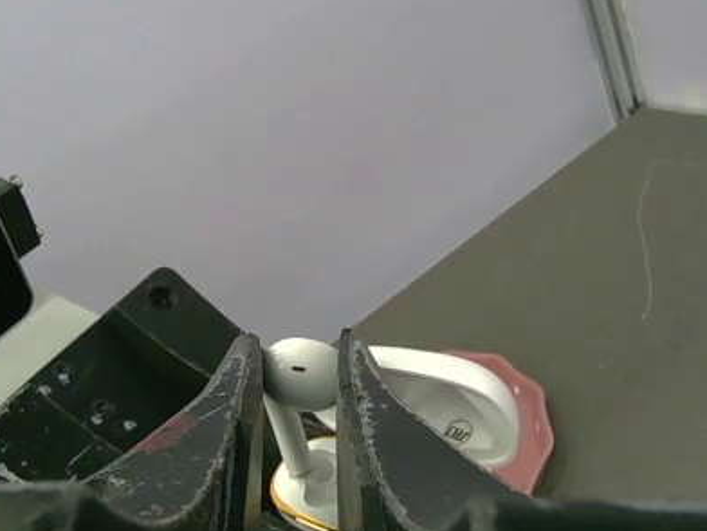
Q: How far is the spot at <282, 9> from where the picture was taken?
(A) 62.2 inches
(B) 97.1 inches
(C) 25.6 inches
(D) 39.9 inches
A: (C) 25.6 inches
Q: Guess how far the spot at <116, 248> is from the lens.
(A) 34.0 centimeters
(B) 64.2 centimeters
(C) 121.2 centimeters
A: (B) 64.2 centimeters
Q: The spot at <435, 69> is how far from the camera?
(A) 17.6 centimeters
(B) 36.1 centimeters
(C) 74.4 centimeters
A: (C) 74.4 centimeters
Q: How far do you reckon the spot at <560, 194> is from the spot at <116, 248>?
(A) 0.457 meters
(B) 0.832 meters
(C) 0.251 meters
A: (A) 0.457 meters
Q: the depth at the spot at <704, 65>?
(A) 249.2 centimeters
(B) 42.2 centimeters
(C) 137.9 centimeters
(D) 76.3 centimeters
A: (D) 76.3 centimeters
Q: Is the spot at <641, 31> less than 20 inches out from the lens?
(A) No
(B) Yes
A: (A) No
